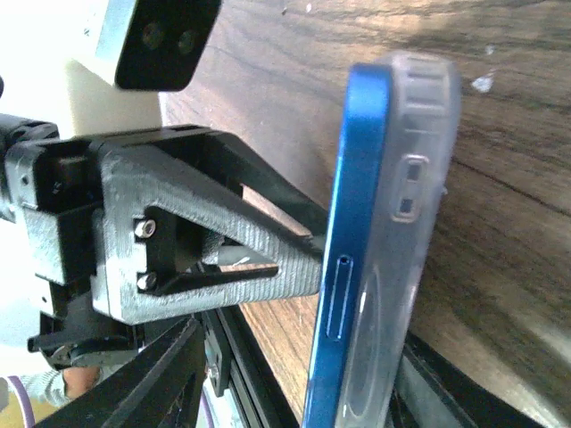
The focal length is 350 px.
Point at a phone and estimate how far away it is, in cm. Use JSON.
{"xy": [401, 115], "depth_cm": 6.5}
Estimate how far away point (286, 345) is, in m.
0.21
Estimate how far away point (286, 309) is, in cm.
20.9
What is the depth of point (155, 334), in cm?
35.6
